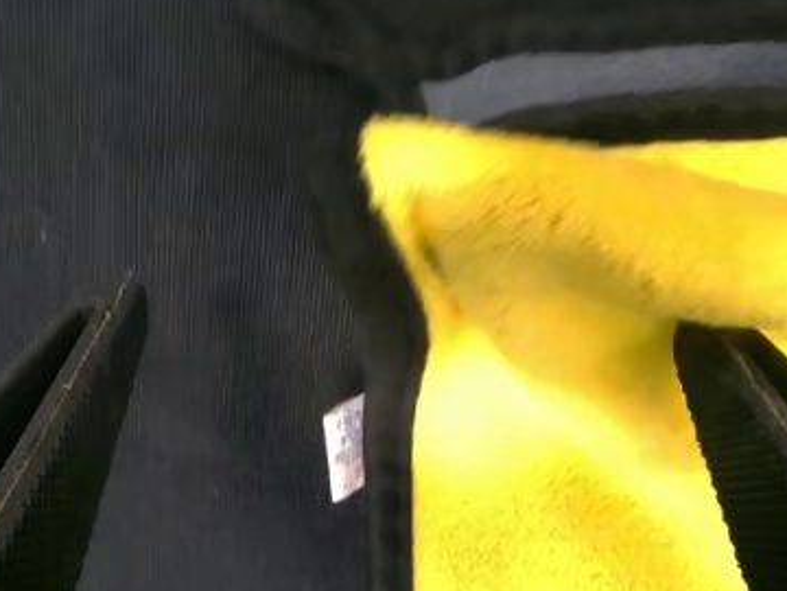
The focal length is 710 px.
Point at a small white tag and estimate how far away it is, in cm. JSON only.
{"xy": [344, 449], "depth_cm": 17.1}
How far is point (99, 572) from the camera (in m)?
0.181
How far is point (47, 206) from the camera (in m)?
0.156
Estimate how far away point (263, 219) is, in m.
0.155
